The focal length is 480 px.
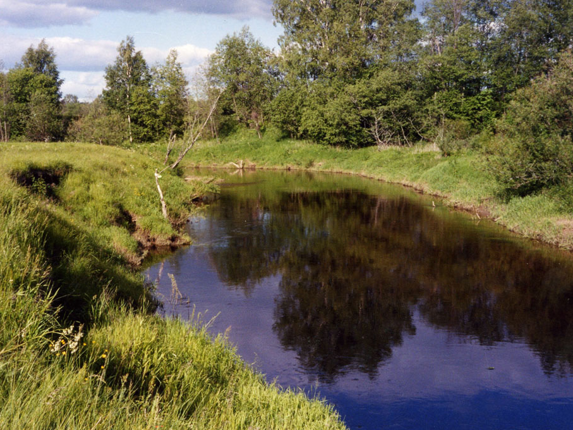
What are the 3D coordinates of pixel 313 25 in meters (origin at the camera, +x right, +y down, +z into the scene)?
(2.75, -19.68, 49.82)

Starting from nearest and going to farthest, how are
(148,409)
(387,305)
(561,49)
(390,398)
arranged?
1. (148,409)
2. (390,398)
3. (387,305)
4. (561,49)

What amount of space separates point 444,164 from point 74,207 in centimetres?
2349

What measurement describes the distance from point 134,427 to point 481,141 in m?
30.2

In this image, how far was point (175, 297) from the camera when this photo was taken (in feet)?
36.1

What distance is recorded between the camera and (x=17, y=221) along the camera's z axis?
6.88 m

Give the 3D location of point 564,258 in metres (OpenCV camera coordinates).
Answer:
(8.91, 1.41, 15.54)

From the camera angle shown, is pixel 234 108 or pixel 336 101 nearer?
pixel 336 101

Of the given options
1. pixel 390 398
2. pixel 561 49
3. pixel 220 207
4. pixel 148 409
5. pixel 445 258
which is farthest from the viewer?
pixel 561 49

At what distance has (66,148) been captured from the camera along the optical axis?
2469cm

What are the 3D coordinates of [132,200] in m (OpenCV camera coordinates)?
(-5.66, -0.52, 17.50)

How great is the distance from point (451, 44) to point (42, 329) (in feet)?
163

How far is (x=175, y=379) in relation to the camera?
226 inches

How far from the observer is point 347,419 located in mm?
7272

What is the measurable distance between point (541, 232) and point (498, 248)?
7.06ft

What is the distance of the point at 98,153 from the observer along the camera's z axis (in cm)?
2505

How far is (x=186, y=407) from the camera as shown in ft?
16.7

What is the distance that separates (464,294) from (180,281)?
7606mm

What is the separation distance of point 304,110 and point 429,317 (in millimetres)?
40468

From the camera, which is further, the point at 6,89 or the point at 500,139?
the point at 6,89

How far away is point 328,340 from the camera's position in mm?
9944

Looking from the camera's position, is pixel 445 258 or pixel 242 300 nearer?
pixel 242 300

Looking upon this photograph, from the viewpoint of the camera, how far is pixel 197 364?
6362mm
